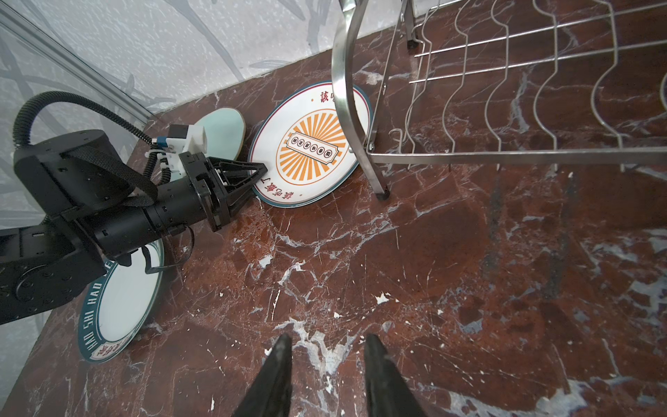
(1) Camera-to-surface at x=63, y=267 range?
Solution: 22 cm.
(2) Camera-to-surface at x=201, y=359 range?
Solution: 30 cm.
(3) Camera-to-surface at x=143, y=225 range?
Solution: 27 cm.
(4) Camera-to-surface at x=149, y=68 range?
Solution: 58 cm.
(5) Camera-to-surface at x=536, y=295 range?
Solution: 19 cm.
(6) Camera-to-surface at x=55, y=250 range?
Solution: 21 cm.
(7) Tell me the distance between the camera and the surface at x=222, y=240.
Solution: 36 cm.
